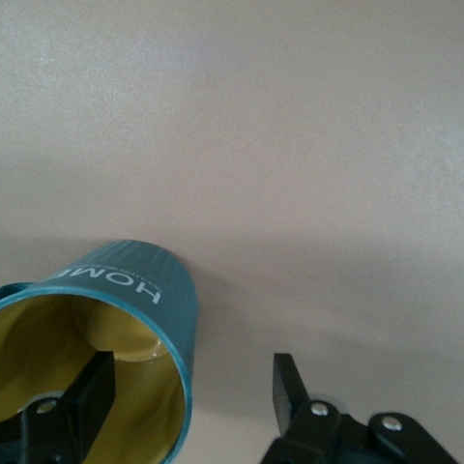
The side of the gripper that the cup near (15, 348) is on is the left.
